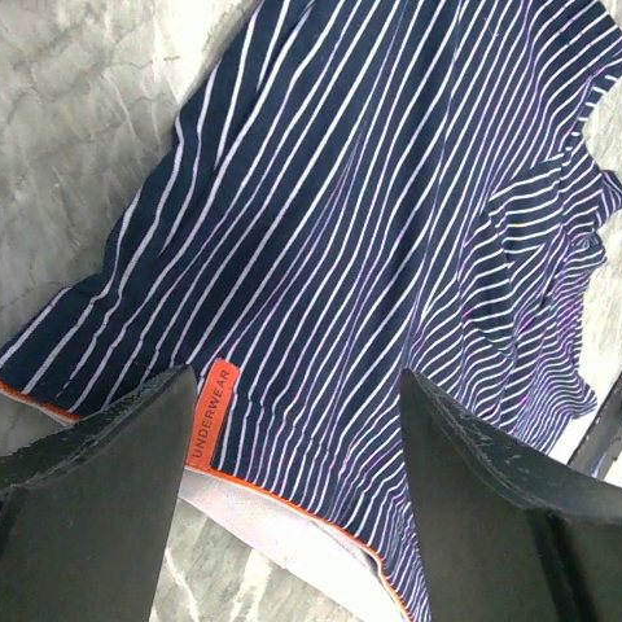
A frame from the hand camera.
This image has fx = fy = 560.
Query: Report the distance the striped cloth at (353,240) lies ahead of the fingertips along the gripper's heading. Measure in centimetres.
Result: roughly 5.5 cm
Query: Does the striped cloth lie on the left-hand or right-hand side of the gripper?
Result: right
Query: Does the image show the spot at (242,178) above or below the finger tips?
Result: above
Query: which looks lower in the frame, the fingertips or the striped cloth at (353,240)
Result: the fingertips
